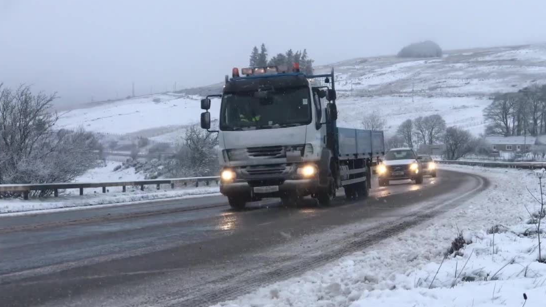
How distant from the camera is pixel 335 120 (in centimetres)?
1648

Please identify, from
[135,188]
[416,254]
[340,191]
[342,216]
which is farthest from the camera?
[135,188]

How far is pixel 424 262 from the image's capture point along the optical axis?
6.52 metres

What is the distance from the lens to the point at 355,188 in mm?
20063

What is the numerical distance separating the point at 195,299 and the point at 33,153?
24.9 m

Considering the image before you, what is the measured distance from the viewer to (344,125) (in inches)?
710

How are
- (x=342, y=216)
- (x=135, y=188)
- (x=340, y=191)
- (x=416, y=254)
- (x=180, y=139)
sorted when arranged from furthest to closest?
1. (x=180, y=139)
2. (x=135, y=188)
3. (x=340, y=191)
4. (x=342, y=216)
5. (x=416, y=254)

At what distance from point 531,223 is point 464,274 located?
4.33m

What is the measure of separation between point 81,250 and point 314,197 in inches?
350

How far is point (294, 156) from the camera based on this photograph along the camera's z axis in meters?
14.5

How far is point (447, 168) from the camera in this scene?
66.4 metres

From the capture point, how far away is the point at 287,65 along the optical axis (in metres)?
15.8

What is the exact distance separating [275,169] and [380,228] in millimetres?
4606

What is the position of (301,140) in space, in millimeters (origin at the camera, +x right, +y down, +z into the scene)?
(727, -340, 14559)

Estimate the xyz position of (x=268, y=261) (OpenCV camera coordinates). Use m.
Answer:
(-0.05, 1.39, 7.31)

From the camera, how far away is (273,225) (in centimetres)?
1164

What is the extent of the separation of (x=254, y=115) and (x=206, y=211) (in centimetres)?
295

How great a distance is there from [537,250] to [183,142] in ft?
197

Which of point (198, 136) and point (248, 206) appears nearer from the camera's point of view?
point (248, 206)

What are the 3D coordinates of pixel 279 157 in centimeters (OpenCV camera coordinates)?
(17, 11, 1461)

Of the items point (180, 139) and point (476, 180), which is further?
point (180, 139)

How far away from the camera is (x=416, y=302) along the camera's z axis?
14.3 ft

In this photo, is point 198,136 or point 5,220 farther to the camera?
point 198,136
